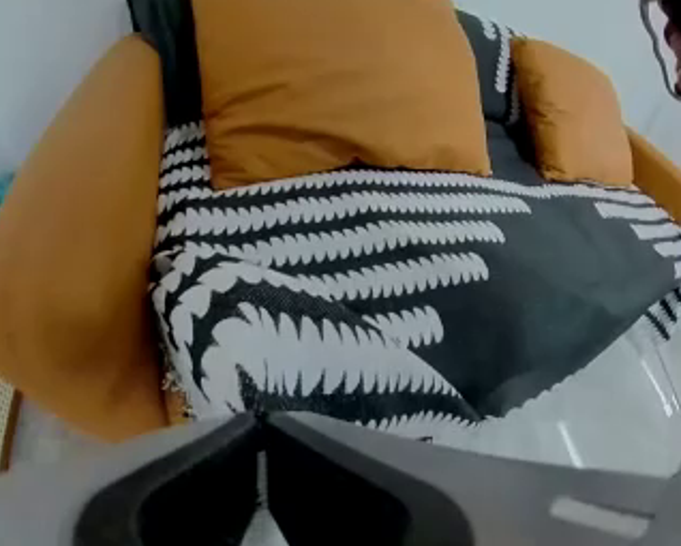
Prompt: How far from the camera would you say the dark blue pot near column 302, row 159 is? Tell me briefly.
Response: I can't spot any dark blue pot.

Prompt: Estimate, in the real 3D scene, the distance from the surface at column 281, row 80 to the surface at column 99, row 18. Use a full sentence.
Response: The real-world distance between the surface at column 281, row 80 and the surface at column 99, row 18 is approximately 0.395 m.

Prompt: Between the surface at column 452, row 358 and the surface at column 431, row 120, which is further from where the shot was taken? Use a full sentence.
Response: When the surface at column 431, row 120 and the surface at column 452, row 358 are compared by camera distance, the farther is the surface at column 431, row 120.

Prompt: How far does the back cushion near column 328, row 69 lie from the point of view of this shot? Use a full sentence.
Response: The back cushion near column 328, row 69 sits 0.405 m from the camera.

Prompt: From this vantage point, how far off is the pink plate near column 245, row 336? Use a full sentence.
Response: I don't see the pink plate anywhere in the frame.

